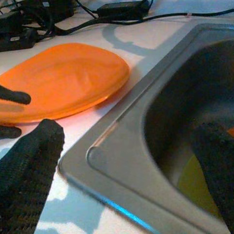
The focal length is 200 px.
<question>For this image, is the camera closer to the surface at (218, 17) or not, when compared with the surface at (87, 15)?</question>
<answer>Yep.</answer>
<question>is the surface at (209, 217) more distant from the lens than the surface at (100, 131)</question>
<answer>Nope.</answer>
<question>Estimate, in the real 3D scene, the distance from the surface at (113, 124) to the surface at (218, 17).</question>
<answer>About 39.0 cm.</answer>
